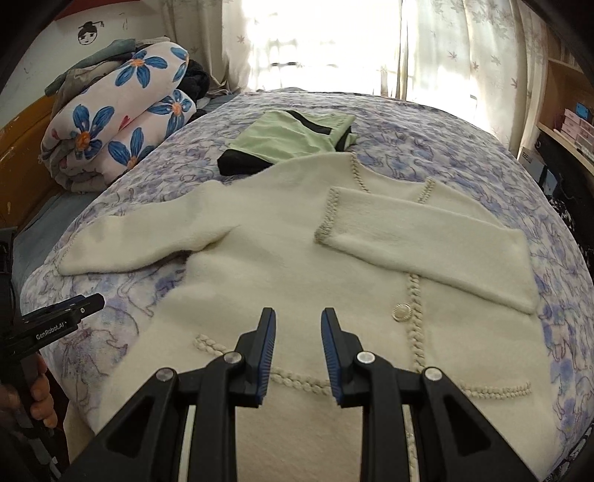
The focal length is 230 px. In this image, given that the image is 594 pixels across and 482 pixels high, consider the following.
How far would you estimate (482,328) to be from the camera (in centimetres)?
20.0

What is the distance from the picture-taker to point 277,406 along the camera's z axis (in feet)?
0.533

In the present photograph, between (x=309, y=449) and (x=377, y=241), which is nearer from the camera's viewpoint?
(x=309, y=449)

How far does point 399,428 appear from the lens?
4.4cm

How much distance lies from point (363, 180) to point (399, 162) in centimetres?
15.5

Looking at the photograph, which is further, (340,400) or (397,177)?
(397,177)

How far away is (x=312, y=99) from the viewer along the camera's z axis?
0.890 metres

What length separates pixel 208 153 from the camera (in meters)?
0.551

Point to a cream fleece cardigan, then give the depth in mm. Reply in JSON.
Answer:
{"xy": [282, 266], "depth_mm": 277}

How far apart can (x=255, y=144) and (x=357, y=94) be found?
907 millimetres

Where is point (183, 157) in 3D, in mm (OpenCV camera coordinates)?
(-329, -283, 555)

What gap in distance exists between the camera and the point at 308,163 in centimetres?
41.2

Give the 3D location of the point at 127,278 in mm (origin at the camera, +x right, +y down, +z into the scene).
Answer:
(-263, 35, 279)

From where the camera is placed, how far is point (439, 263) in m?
0.261

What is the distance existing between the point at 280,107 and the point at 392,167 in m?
0.582

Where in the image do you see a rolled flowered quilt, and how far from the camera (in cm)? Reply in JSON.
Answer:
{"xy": [123, 122], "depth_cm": 46.7}

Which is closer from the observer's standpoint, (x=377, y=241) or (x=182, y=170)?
(x=377, y=241)

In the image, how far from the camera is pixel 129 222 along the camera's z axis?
14.55 inches

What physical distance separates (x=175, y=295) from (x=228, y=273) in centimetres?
7.3
